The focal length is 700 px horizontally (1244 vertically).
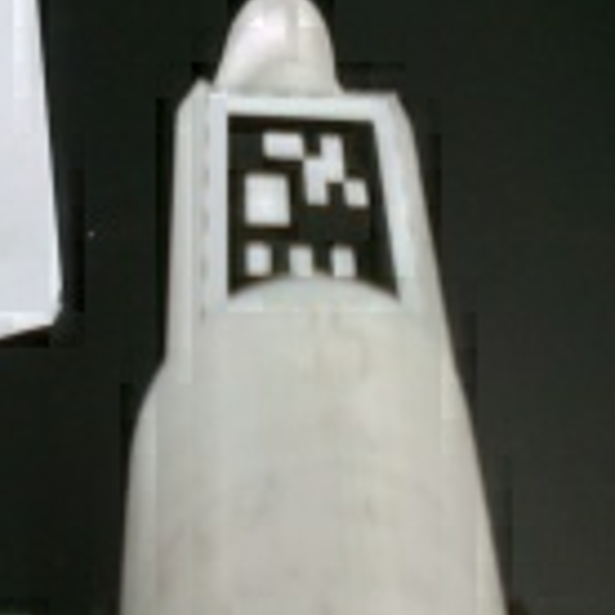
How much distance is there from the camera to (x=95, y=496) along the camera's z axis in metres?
0.168

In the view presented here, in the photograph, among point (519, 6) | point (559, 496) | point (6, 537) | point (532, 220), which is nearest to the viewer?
point (6, 537)

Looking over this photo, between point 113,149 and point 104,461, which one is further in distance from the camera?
point 113,149

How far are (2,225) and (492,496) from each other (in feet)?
0.451

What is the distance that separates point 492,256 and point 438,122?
0.103 feet

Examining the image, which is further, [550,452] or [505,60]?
[505,60]

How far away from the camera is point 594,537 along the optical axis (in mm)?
189

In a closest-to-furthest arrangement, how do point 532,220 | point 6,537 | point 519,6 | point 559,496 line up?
point 6,537
point 559,496
point 532,220
point 519,6

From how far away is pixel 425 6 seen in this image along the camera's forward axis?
246mm

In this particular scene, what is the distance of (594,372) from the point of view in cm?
20.6

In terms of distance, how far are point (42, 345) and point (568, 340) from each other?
14.7 cm

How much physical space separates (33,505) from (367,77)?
12.7cm

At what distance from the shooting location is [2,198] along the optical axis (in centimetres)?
19.0

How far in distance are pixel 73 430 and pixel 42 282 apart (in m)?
0.027

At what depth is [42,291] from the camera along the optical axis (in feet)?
0.601

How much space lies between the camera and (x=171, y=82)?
8.48 inches

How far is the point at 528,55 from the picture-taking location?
9.66 inches

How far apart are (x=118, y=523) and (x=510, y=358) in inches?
4.36

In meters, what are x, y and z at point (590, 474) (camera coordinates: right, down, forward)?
(0.076, 0.025, 0.195)

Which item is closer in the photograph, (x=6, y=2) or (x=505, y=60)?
(x=6, y=2)

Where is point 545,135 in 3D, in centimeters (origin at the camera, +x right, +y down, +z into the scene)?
(7.7, -3.1, 23.4)

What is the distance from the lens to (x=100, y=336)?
0.183m

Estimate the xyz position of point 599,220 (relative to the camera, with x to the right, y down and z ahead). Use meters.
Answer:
(0.091, -0.015, 0.226)
